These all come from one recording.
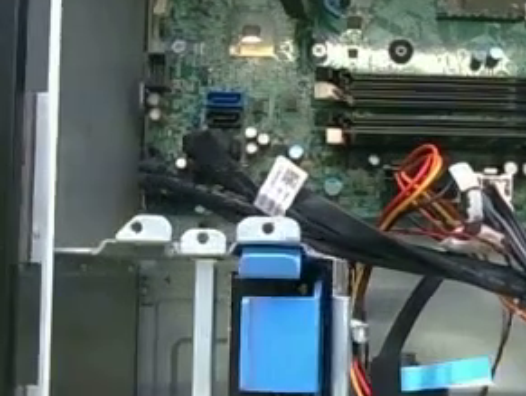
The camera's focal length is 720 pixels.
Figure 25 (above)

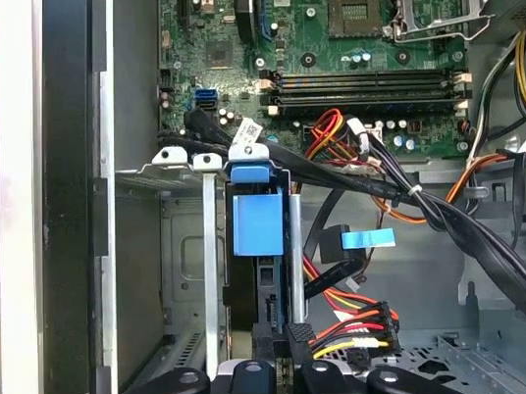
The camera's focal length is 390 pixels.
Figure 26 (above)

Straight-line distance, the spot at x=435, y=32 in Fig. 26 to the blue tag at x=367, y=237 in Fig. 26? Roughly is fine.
23 centimeters

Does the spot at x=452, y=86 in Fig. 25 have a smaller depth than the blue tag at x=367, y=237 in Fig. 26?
no

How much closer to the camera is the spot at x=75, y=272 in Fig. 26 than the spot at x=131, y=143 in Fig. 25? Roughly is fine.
18 centimeters

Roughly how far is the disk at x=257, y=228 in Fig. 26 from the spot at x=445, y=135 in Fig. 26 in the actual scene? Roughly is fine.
21 centimeters

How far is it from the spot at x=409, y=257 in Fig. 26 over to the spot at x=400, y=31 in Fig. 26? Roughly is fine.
18 centimeters

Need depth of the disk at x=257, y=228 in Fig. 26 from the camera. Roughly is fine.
17 centimeters

